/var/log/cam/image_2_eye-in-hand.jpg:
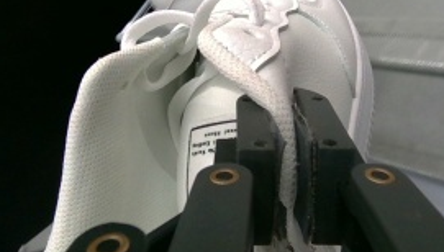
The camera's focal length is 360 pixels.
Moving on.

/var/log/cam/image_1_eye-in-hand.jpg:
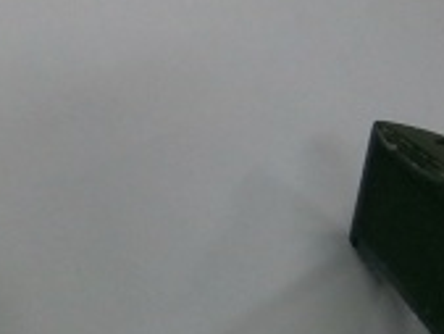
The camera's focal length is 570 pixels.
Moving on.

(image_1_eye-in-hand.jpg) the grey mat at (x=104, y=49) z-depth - 12.8 cm
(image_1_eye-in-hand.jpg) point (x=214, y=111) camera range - 12.4 cm
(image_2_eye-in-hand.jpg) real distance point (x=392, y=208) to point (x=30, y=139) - 137.1 cm
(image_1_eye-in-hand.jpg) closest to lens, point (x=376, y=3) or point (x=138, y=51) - Point (x=138, y=51)
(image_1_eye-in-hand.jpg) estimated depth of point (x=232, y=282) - 10.4 cm
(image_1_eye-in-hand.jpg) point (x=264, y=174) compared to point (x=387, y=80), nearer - Point (x=264, y=174)
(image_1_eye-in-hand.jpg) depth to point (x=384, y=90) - 13.7 cm
